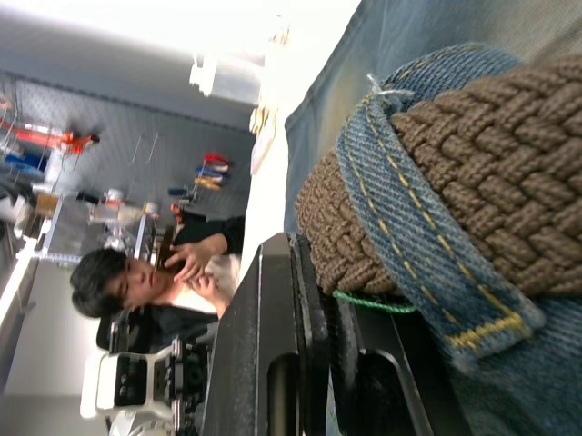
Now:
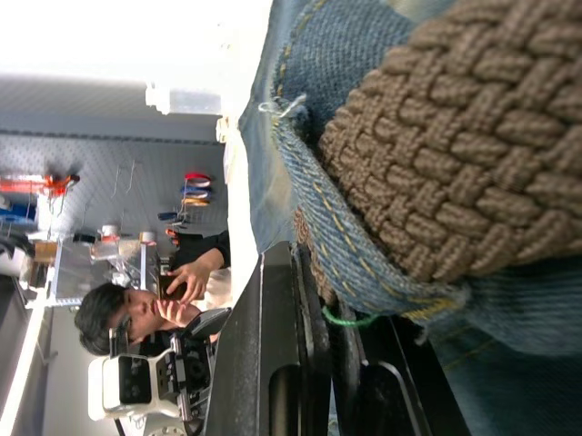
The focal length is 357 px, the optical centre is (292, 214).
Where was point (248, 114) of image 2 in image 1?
[300, 115]
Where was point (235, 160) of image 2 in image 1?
[267, 154]
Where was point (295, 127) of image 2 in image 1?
moved
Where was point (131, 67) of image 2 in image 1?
[176, 40]
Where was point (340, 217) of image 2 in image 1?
moved
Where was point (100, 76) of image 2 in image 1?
[143, 44]
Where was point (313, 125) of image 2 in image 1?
moved
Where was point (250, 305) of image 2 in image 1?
on the gripper
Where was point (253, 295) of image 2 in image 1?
on the gripper
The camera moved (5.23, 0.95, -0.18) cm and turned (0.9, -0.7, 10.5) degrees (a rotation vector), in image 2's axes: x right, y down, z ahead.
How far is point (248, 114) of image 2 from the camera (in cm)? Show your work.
Match in image 1: (300, 115)
Lens distortion: small
Corrected for the turn = (300, 115) rotated by (-0.9, 0.7, -10.5) degrees = (287, 121)
Shift in x = 287 - 248 = 39 px
Pixels from centre = 287 - 292 = -5 px
Depth = (focal length * move right - pixels from centre * move ahead) / shift = (357 * 5.23 - (-5) * (-0.18)) / 39 = (1867.11 - 0.9) / 39 = 1866.21 / 39 = 47.9 cm
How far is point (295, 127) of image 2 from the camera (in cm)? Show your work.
Match in image 1: it moved, so can't triangulate
Depth by eye ~ 7.1 cm
